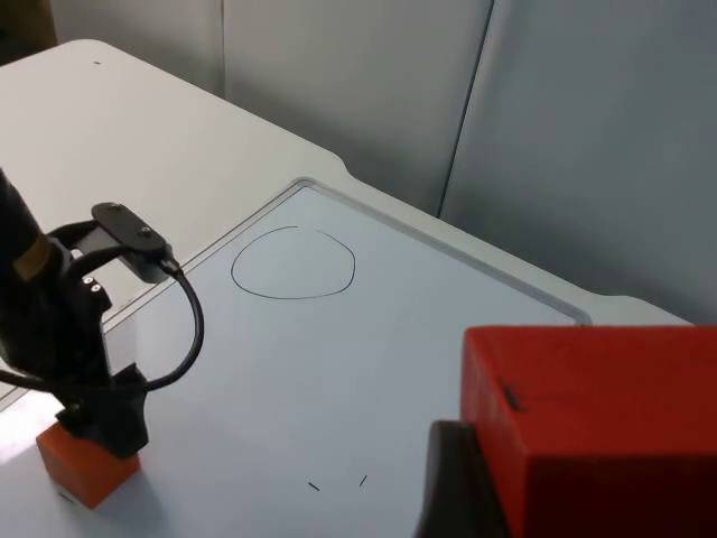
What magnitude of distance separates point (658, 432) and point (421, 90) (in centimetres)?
81.5

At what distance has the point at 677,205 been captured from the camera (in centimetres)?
74.2

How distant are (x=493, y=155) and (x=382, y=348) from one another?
312mm

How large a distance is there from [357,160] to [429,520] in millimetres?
922

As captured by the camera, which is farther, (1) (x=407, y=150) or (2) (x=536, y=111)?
(1) (x=407, y=150)

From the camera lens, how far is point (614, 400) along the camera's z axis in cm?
9.0

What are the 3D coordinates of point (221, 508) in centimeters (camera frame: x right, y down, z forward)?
(-10.6, 17.1, 53.4)

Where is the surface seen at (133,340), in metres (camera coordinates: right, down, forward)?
(-0.211, 0.049, 0.646)

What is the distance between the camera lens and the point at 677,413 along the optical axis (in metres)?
0.087

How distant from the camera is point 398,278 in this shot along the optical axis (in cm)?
75.1

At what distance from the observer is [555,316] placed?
0.741 m

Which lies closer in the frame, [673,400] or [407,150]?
[673,400]

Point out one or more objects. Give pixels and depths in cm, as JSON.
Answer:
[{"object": "thin drawn circle", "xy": [292, 263], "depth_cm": 74.8}, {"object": "red cube", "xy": [605, 415], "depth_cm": 8.7}, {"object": "orange cube", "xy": [84, 469], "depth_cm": 49.1}]

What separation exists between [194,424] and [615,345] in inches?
20.62

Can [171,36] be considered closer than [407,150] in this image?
No

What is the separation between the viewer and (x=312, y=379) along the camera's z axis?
2.086ft

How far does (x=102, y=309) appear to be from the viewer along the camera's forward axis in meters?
0.461

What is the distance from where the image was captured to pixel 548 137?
0.784 m
